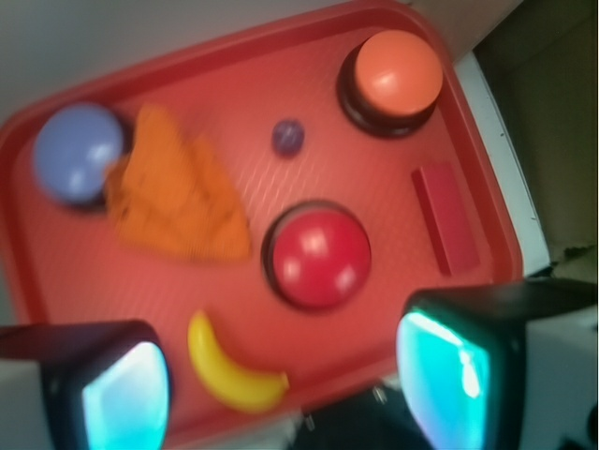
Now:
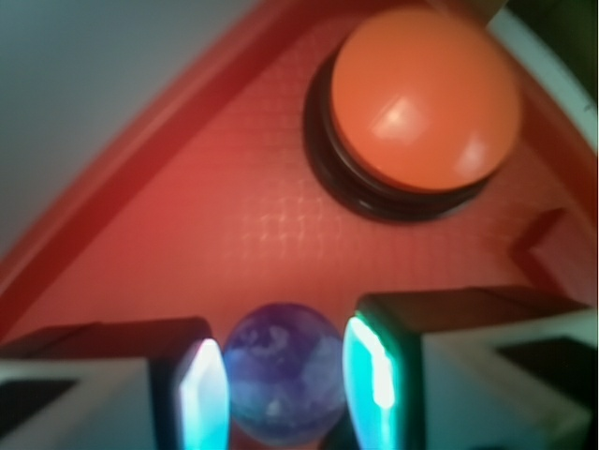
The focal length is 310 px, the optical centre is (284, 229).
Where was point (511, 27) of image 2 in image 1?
[474, 73]
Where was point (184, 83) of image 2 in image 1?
[292, 21]
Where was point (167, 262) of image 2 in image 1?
[242, 101]
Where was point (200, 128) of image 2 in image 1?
[288, 47]
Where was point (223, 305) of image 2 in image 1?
[260, 133]
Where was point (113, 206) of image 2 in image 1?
[228, 63]
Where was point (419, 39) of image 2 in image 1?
[404, 46]
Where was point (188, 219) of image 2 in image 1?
[262, 86]
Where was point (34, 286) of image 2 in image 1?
[168, 82]
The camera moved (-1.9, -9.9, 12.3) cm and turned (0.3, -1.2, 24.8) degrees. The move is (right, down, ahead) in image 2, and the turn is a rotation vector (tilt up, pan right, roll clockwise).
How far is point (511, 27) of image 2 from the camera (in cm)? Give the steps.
In image 1: (474, 73)
Lens distortion: too large to triangulate
Estimated depth: about 15.7 cm
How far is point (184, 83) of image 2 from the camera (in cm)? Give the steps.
In image 1: (292, 21)
Lens distortion: too large to triangulate
Estimated depth: about 13.1 cm
